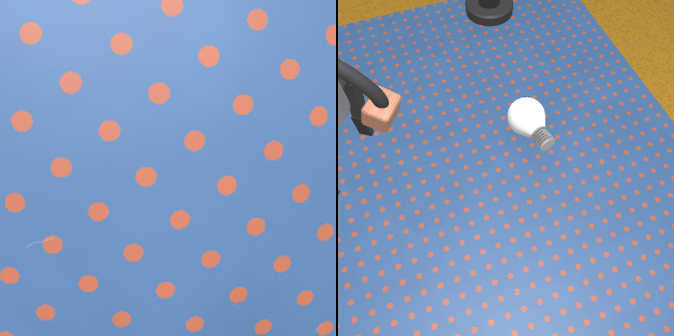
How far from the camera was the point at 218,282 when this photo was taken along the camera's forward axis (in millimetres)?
214

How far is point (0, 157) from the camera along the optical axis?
185 millimetres

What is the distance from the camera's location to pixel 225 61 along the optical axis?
0.19 metres

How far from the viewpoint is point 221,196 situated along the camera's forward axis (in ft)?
0.66

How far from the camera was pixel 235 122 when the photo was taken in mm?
194

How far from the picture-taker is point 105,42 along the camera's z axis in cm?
17.8

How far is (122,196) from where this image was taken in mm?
196

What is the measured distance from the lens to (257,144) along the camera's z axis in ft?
0.65

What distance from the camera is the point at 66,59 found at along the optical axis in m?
0.18
